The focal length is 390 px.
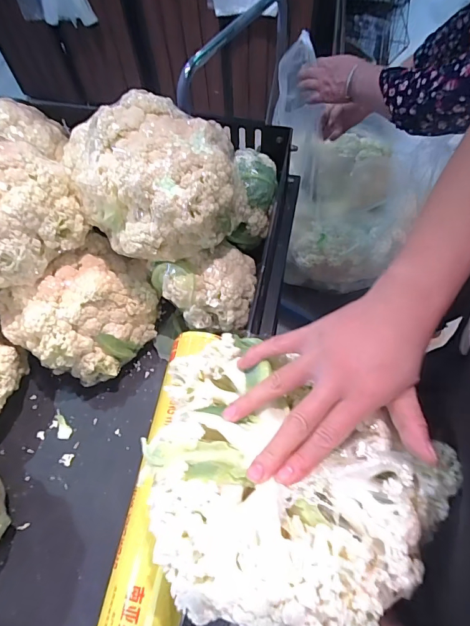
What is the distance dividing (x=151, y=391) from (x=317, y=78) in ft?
2.238

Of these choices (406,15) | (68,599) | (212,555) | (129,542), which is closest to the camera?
(212,555)

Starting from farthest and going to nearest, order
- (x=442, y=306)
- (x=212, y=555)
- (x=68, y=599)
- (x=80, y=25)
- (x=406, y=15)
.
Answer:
(x=406, y=15) → (x=80, y=25) → (x=68, y=599) → (x=442, y=306) → (x=212, y=555)

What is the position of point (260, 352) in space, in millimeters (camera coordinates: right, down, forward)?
(21, 32, 318)

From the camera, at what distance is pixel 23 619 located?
18.22 inches

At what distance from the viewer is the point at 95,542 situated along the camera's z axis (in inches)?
19.86

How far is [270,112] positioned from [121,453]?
1257 millimetres

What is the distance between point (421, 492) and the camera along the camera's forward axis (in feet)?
0.881

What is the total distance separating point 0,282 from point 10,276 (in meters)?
0.012

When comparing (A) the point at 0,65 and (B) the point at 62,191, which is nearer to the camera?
(B) the point at 62,191

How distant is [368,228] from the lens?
1050 mm

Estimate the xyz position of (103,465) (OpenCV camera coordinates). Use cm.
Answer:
(-18.2, 21.0, 54.1)

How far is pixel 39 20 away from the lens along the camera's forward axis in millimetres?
1778

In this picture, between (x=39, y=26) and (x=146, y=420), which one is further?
(x=39, y=26)

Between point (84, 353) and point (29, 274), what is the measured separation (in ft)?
0.401

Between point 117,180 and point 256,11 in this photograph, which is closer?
point 117,180

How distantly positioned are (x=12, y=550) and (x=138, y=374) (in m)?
0.268

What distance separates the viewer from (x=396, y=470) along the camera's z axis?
0.278 metres

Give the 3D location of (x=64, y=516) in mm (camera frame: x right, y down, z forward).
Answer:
(-224, 268, 515)

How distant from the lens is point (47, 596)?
475 mm

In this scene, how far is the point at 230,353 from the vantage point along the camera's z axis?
341mm

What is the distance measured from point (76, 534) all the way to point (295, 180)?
2.171 ft

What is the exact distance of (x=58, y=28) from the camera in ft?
6.061
